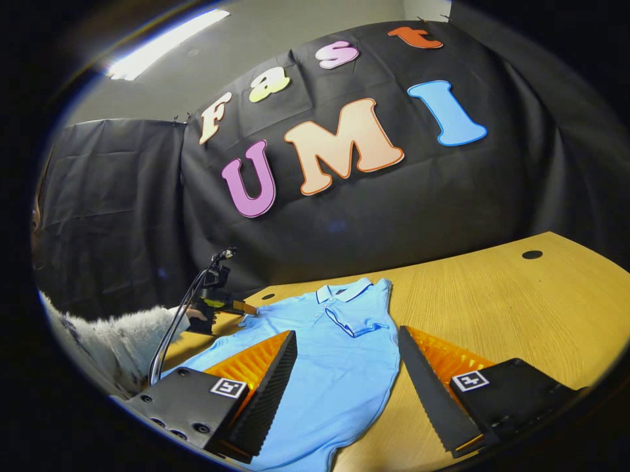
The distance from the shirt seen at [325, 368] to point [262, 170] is 76.4 centimetres.
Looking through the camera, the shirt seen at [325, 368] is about 25.6 centimetres away.
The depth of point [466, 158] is 45.5 centimetres.
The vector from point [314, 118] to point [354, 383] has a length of 84.8 centimetres.
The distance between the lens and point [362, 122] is 59.2 centimetres.
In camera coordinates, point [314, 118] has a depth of 66.3 centimetres.
